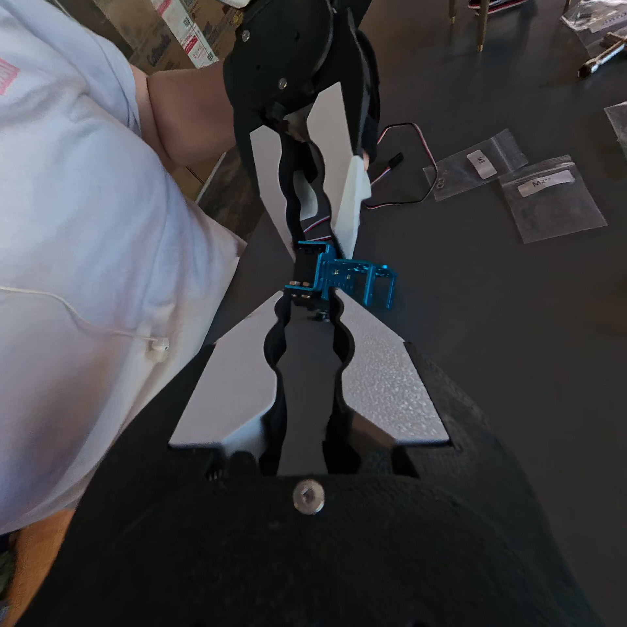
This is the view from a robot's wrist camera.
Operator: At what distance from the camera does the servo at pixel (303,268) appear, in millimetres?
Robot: 171 mm
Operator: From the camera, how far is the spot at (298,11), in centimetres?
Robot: 14.7 cm
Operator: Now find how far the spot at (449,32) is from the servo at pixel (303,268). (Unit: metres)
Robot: 0.330 m
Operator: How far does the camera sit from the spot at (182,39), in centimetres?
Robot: 204.2 cm
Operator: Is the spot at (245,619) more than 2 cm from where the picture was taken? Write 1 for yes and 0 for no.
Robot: 1
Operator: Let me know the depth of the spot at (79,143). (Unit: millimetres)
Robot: 184 mm
